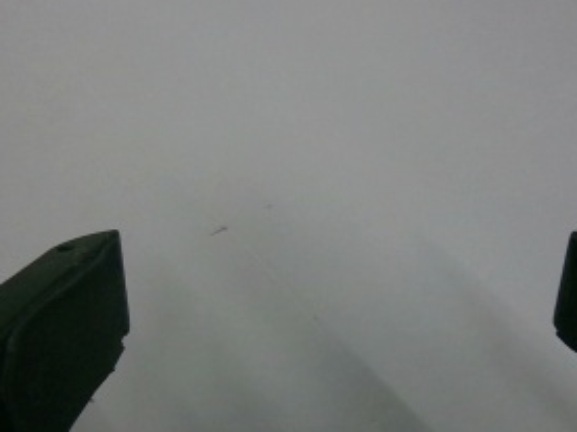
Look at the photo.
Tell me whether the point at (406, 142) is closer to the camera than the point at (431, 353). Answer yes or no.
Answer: no
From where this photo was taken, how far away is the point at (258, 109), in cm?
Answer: 18.6 cm
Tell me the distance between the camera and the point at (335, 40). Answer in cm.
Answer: 22.0 cm
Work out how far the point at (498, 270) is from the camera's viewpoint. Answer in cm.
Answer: 15.4 cm
